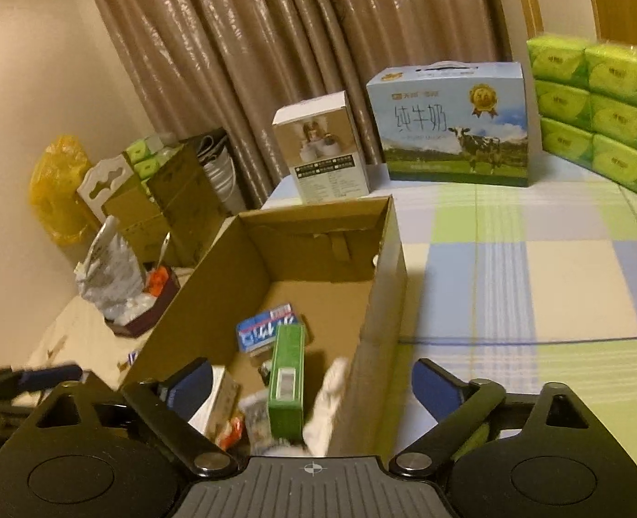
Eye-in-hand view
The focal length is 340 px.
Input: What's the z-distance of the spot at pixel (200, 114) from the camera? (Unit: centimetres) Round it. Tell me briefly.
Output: Maybe 164 centimetres.
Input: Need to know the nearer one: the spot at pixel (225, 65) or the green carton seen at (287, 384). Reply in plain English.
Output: The green carton seen at (287, 384), by the look of it.
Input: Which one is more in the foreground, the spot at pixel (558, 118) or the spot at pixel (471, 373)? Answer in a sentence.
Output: The spot at pixel (471, 373) is closer.
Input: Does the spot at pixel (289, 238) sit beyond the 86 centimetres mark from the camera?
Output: Nope
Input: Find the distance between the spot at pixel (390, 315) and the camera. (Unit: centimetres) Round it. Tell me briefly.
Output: Roughly 34 centimetres.
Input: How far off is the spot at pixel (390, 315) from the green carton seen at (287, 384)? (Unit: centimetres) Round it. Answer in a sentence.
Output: The distance is about 12 centimetres.
